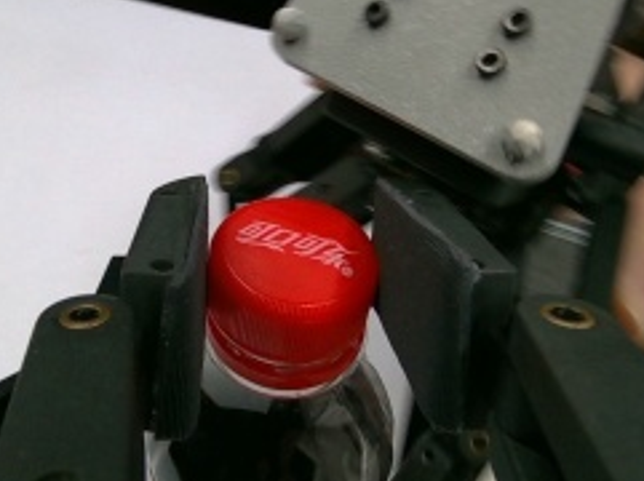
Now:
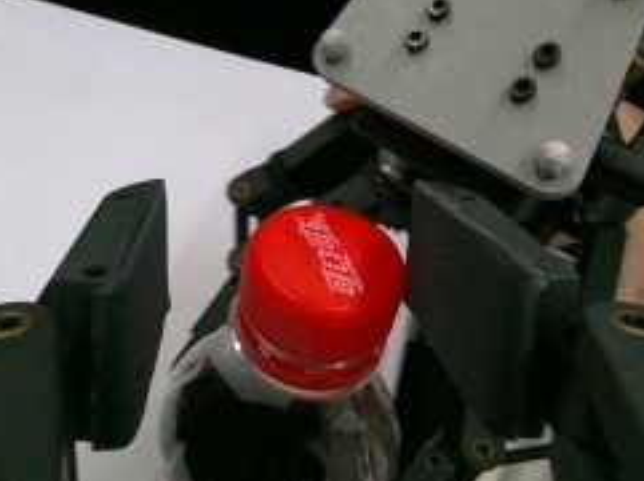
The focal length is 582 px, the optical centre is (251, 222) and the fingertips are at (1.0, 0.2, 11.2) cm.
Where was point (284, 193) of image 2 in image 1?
[273, 179]
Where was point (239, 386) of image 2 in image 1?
[215, 392]
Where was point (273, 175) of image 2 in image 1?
[260, 160]
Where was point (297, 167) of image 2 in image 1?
[284, 151]
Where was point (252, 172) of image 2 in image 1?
[239, 158]
